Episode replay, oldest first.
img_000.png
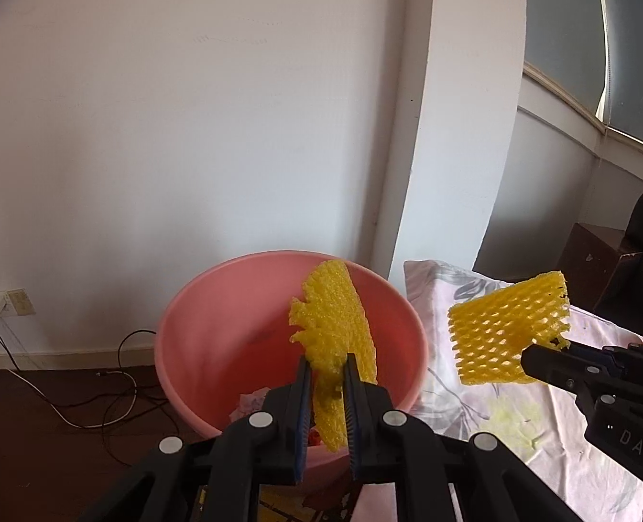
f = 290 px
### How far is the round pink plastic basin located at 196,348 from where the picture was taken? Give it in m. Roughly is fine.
0.26 m

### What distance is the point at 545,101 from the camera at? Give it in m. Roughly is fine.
0.71 m

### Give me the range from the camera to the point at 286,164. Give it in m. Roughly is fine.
0.59 m

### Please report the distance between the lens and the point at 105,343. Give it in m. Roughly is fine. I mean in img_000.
0.66 m

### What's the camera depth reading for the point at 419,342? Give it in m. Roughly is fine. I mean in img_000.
0.22 m

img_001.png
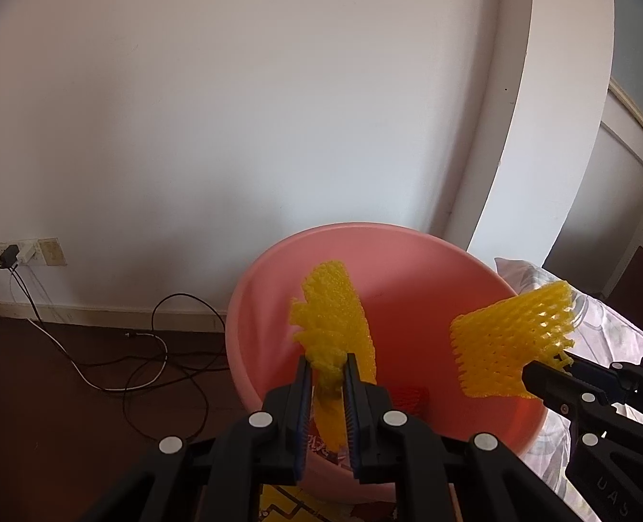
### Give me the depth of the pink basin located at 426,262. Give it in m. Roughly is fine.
0.26 m

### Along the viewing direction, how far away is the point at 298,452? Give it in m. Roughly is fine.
0.06 m

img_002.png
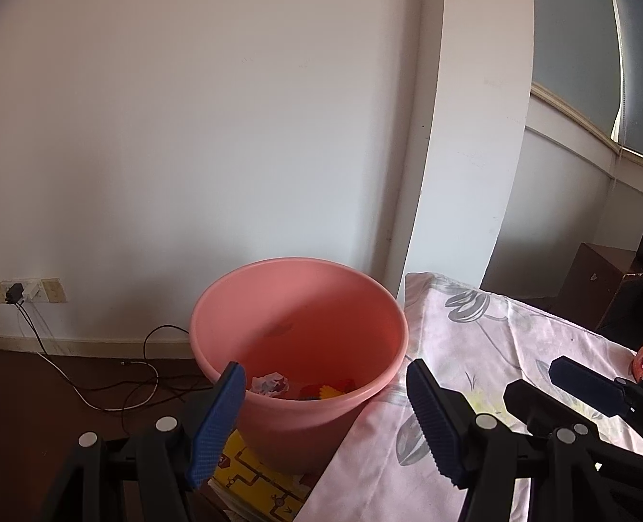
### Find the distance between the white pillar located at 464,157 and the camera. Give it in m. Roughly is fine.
0.57 m

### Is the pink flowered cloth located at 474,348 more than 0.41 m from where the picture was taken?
nope

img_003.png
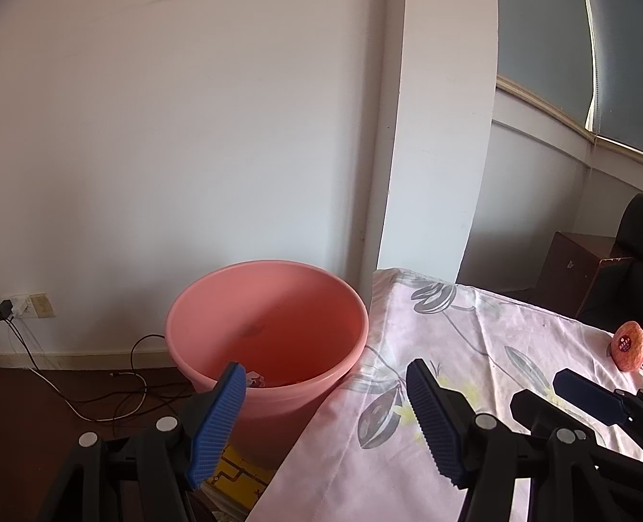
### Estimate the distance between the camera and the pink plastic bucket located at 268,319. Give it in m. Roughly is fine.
0.44 m

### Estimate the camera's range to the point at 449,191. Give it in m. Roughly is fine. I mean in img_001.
0.60 m

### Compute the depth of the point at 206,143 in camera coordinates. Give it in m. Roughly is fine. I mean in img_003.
0.59 m

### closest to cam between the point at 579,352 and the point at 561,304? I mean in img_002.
the point at 579,352

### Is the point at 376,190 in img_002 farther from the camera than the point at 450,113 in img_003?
yep

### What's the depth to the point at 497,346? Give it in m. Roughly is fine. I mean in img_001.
0.14 m

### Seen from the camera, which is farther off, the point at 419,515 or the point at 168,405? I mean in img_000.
the point at 168,405

